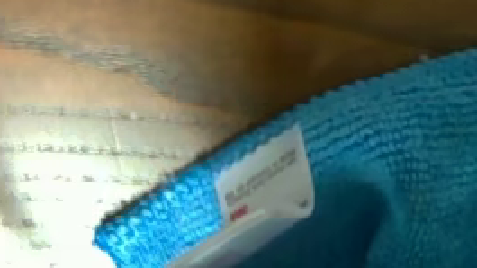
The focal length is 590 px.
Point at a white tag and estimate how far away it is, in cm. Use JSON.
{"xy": [263, 186], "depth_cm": 11.2}
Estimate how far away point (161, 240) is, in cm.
11.5
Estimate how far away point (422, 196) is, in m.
0.112
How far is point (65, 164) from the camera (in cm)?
12.1
